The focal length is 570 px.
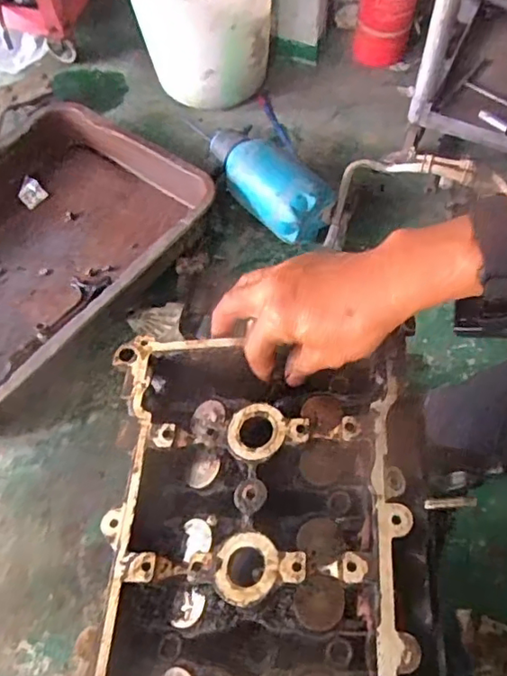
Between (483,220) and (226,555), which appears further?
(226,555)

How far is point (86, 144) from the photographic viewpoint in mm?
1140

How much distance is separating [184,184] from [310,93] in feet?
1.248

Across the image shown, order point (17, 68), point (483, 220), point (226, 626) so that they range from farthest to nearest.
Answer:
point (17, 68) → point (226, 626) → point (483, 220)

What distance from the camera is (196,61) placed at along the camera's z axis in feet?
3.759

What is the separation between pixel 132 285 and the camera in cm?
98.5

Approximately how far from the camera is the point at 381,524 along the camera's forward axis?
345 mm

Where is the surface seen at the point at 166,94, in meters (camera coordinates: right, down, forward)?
(-0.182, -0.534, 1.291)

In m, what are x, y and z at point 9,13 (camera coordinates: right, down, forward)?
(-0.482, -0.653, 1.219)

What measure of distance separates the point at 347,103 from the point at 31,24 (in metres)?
0.676

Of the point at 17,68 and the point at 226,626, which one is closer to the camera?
the point at 226,626

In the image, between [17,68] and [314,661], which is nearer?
[314,661]

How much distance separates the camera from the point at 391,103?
128.7 centimetres

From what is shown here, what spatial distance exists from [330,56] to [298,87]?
0.421 feet

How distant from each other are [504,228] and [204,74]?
3.279 ft

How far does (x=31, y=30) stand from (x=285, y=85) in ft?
1.773

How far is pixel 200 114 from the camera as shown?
1.250m

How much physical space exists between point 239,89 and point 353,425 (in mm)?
1018

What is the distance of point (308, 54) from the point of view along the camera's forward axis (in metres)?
1.279

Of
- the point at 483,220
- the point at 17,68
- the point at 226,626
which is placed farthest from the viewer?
the point at 17,68

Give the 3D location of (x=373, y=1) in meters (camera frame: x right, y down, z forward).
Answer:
(0.265, -0.721, 1.220)

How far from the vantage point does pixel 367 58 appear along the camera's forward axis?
1322 mm

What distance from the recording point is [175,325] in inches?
39.68
